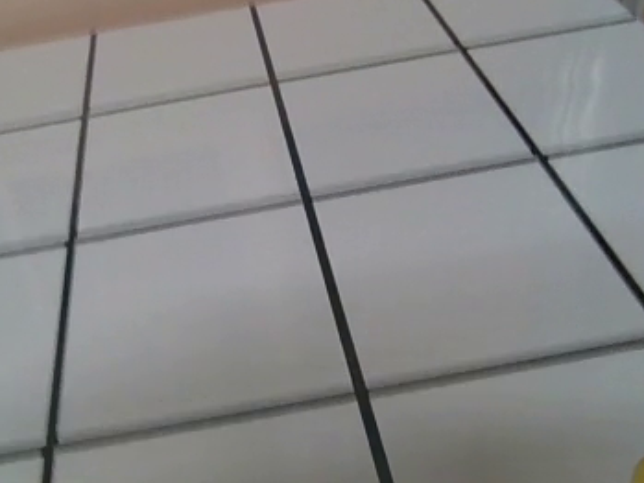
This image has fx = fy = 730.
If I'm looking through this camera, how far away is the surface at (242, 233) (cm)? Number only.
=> 29.2
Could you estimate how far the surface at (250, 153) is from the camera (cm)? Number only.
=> 33.2
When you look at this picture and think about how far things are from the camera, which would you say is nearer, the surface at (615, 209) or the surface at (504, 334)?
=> surface at (504, 334)
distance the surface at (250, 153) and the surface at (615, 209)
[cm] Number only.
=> 15.3
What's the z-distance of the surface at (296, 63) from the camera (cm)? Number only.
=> 39.1
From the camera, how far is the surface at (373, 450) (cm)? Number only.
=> 21.8
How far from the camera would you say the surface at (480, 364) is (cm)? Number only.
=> 23.9
